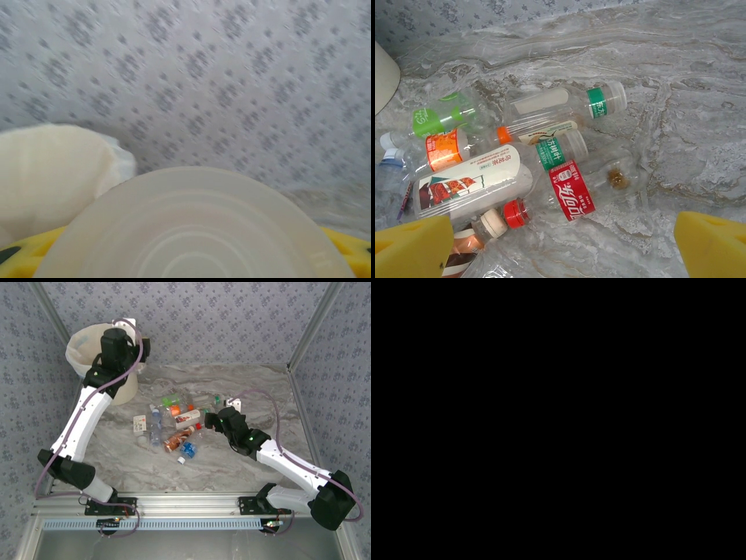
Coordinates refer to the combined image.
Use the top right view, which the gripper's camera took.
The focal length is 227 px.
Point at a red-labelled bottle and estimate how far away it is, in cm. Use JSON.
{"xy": [572, 189], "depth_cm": 22.6}
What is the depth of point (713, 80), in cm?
32.6
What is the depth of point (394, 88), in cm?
45.5
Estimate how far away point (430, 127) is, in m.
0.32
